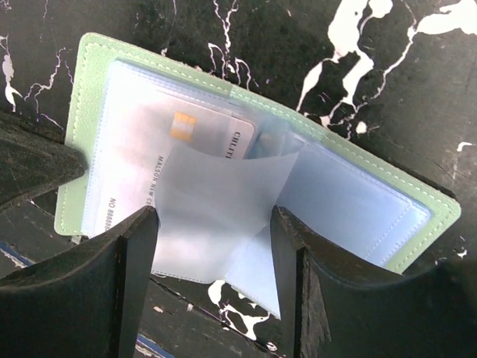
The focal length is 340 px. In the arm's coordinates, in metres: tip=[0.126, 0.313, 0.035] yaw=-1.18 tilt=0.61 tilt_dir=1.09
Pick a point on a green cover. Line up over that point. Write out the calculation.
Green cover: at (101, 49)
Where the gripper would land: (218, 206)
Error right in the picture ≈ -0.039 m
Error up in the picture ≈ 0.068 m
Picture right, in the arm's axes = (cos(yaw), sin(yaw)) = (cos(-1.18), sin(-1.18)) = (0.381, -0.925)
Picture up, in the arm's axes = (-sin(yaw), cos(yaw)) = (0.925, 0.381)
Move = error right × picture right + error up × picture up = -0.039 × (0.381, -0.925) + 0.068 × (0.925, 0.381) = (0.048, 0.062) m
New position = tip + move = (0.126, 0.313) + (0.048, 0.062) = (0.174, 0.375) m
Length of the move = √(0.048² + 0.062²) = 0.078 m
Lined up before the move (within 0.02 m)? 0.078 ≥ 0.02, so no
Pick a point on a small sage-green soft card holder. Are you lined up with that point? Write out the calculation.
Small sage-green soft card holder: at (168, 127)
Where the gripper would land: (218, 206)
Error right in the picture ≈ -0.020 m
Error up in the picture ≈ 0.036 m
Picture right, in the arm's axes = (cos(yaw), sin(yaw)) = (cos(-1.18), sin(-1.18)) = (0.381, -0.925)
Picture up, in the arm's axes = (-sin(yaw), cos(yaw)) = (0.925, 0.381)
Move = error right × picture right + error up × picture up = -0.020 × (0.381, -0.925) + 0.036 × (0.925, 0.381) = (0.026, 0.032) m
New position = tip + move = (0.126, 0.313) + (0.026, 0.032) = (0.152, 0.345) m
Length of the move = √(0.026² + 0.032²) = 0.041 m
Lined up (within 0.02 m)? 0.041 ≥ 0.02, so no
